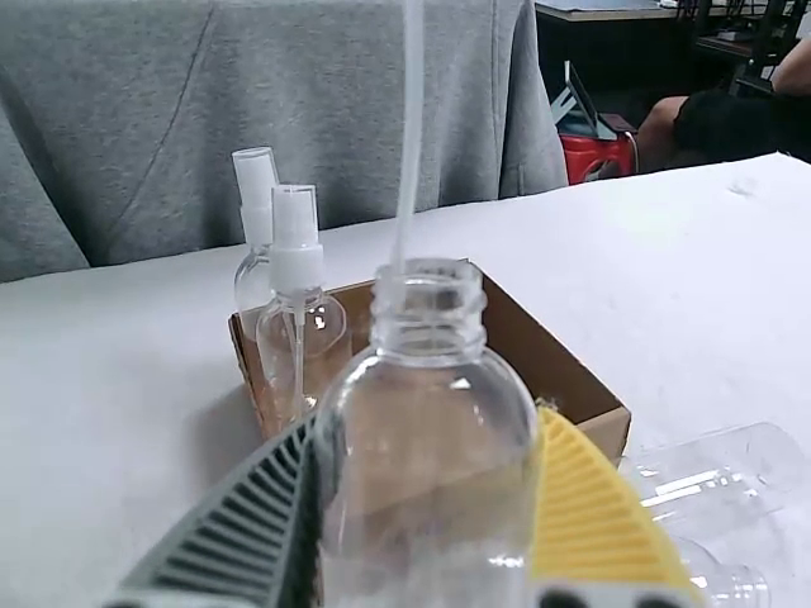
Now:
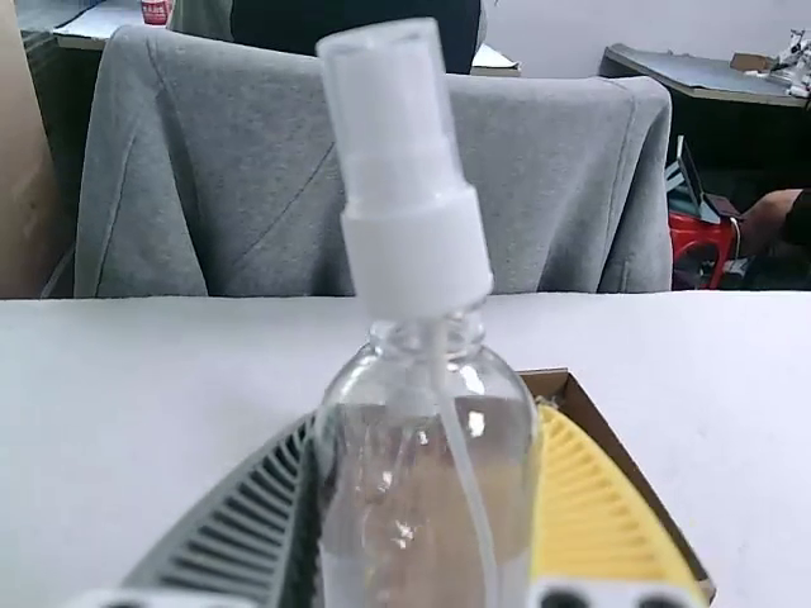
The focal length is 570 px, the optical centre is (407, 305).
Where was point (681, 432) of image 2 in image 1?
[588, 305]
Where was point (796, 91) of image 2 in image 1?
[666, 3]
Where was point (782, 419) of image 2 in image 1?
[683, 278]
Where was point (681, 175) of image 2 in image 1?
[573, 98]
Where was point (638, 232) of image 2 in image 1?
[525, 133]
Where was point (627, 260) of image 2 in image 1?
[521, 163]
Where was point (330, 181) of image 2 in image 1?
[195, 121]
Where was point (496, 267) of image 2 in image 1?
[391, 190]
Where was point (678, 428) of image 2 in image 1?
[586, 302]
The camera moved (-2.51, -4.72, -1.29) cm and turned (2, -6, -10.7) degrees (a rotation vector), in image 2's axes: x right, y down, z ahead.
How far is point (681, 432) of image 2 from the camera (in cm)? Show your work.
Match in image 1: (588, 305)
Lens distortion: small
Corrected for the turn = (588, 305) rotated by (-2, 6, 10.7) degrees = (651, 366)
Parallax in y = 366 - 432 = -66 px
Pixels from centre = 366 - 305 = 61 px
Depth = (focal length × move down - pixels from centre × move ahead) / parallax = (570 × (-4.72) - 61 × (-1.29)) / (-66) = (-2690.4 - (-78.69)) / (-66) = -2611.71 / (-66) = 39.6 cm
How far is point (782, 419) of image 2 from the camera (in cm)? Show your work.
Match in image 1: (683, 278)
Lens distortion: small
Corrected for the turn = (683, 278) rotated by (-2, 6, 10.7) degrees = (759, 357)
Parallax in y = 357 - 419 = -62 px
Pixels from centre = 357 - 305 = 52 px
Depth = (focal length × move down - pixels from centre × move ahead) / parallax = (570 × (-4.72) - 52 × (-1.29)) / (-62) = (-2690.4 - (-67.08)) / (-62) = -2623.32 / (-62) = 42.3 cm
